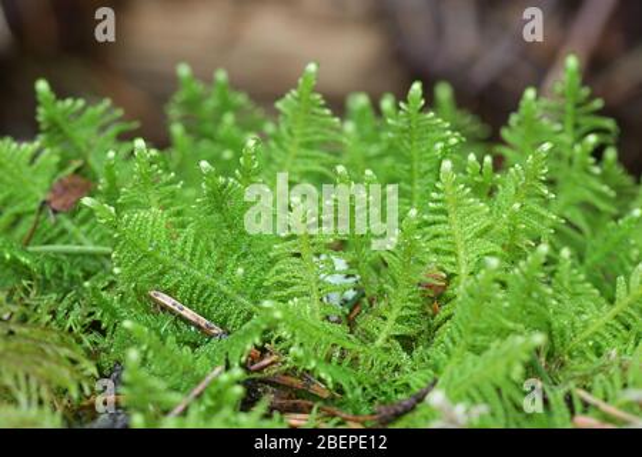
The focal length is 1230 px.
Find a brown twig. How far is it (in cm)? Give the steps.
Position in the image: (355, 419)
Edge pixels: (273, 409), (430, 392)
Apparent span = √((430 - 273)² + (409 - 392)²) = 158 px
Actual span ≈ 3.6 cm
Distance = focal length · actual span / apparent span = 1230 · 3.6 / 158 = 28.0 cm
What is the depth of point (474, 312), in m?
0.280
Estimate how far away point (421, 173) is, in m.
0.343
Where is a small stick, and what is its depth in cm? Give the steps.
Position in the image: (187, 314)
Edge pixels: (150, 292), (226, 336)
Apparent span = √((226 - 150)² + (336 - 292)²) = 88 px
Actual span ≈ 2.2 cm
Distance = focal length · actual span / apparent span = 1230 · 2.2 / 88 = 30.8 cm
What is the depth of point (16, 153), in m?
0.356
